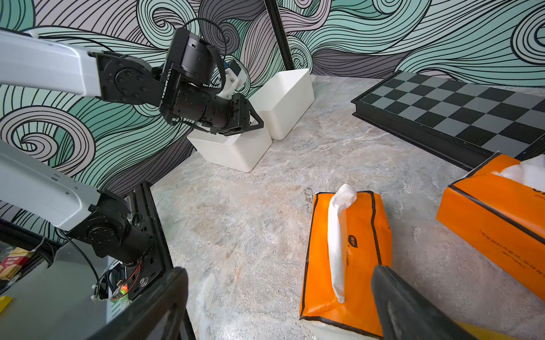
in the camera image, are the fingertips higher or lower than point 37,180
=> lower
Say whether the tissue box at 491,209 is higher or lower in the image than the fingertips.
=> higher
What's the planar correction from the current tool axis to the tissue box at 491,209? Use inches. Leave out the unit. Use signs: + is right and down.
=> 8.5, 1.4
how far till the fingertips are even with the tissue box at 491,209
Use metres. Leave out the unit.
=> 0.096
